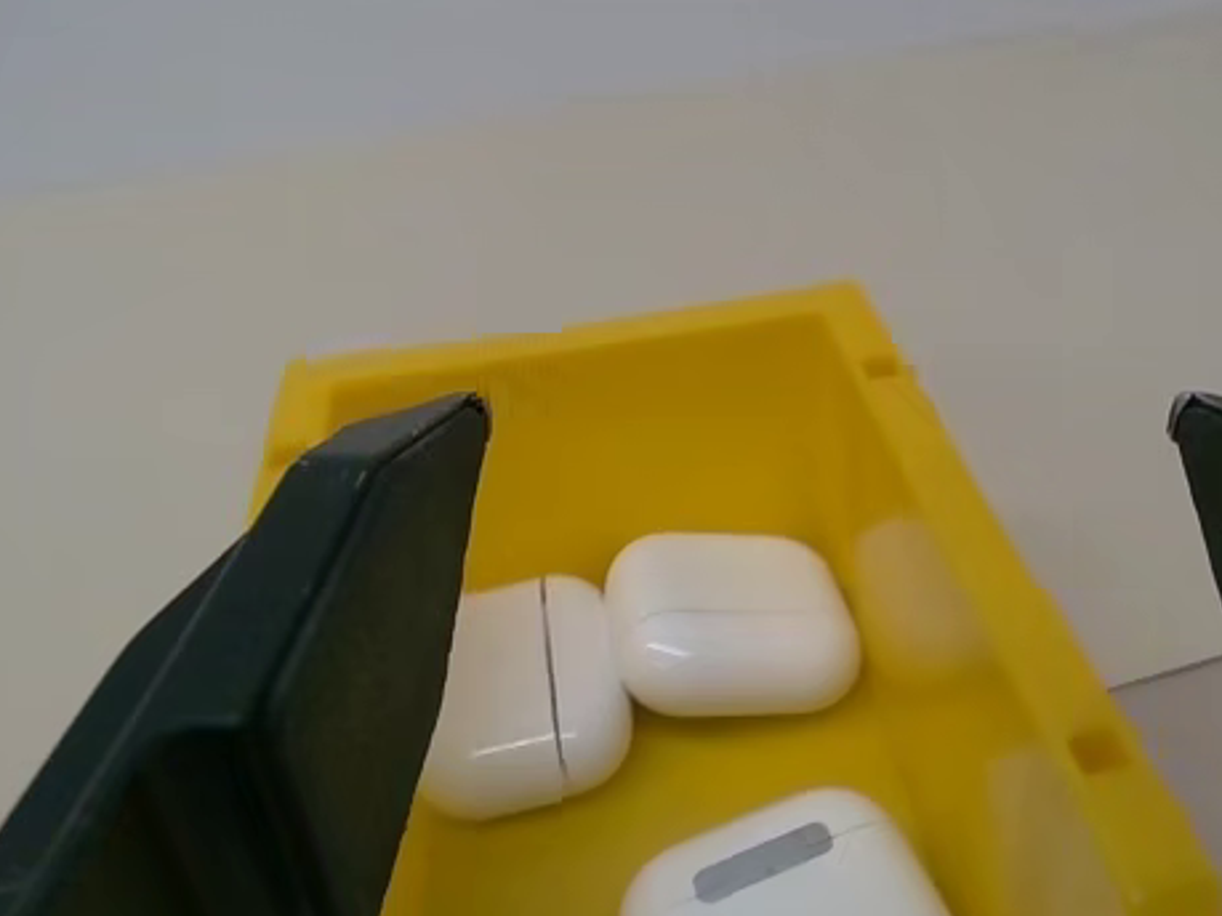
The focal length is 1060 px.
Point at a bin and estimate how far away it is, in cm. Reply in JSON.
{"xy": [770, 414], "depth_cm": 22.5}
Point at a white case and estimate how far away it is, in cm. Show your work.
Position in the image: (813, 880)
Endpoints: (624, 901), (924, 875)
Span in the image = √((924 - 624)² + (901 - 875)²) = 301 px
Real span ≈ 5.0 cm
Depth = focal length · real span / span in the image = 1060 · 5.0 / 301 = 17.6 cm
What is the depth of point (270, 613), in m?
0.063
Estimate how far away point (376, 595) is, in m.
0.072
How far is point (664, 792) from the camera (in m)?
0.203
